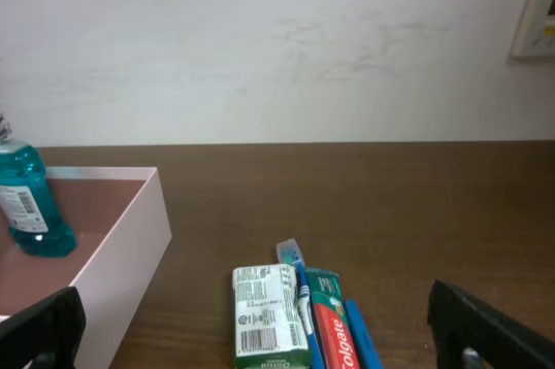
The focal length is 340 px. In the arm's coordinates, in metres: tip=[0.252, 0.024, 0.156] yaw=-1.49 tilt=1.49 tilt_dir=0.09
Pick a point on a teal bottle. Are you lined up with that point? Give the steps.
Teal bottle: at (6, 162)
Where the gripper would land if lowered vertically: below the picture
Gap right in the picture ≈ -0.229 m
Gap up in the picture ≈ 0.213 m
Picture right, in the arm's axes = (cos(yaw), sin(yaw)) = (cos(-1.49), sin(-1.49)) = (0.081, -0.997)
Picture up, in the arm's axes = (-sin(yaw), cos(yaw)) = (0.997, 0.081)
Move = gap right × picture right + gap up × picture up = -0.229 × (0.081, -0.997) + 0.213 × (0.997, 0.081) = (0.194, 0.246) m
Target = tip + move = (0.252, 0.024) + (0.194, 0.246) = (0.446, 0.270) m
Length of the move = √(0.194² + 0.246²) = 0.313 m
Lined up (within 0.02 m)? 0.313 ≥ 0.02, so no
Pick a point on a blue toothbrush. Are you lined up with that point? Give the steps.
Blue toothbrush: at (289, 254)
Where the gripper would land if lowered vertically: below the picture
Gap right in the picture ≈ 0.036 m
Gap up in the picture ≈ 0.198 m
Picture right, in the arm's axes = (cos(yaw), sin(yaw)) = (cos(-1.49), sin(-1.49)) = (0.081, -0.997)
Picture up, in the arm's axes = (-sin(yaw), cos(yaw)) = (0.997, 0.081)
Move = gap right × picture right + gap up × picture up = 0.036 × (0.081, -0.997) + 0.198 × (0.997, 0.081) = (0.200, -0.020) m
Target = tip + move = (0.252, 0.024) + (0.200, -0.020) = (0.452, 0.004) m
Length of the move = √(0.200² + (-0.020)²) = 0.201 m
Lined up (within 0.02 m)? 0.201 ≥ 0.02, so no
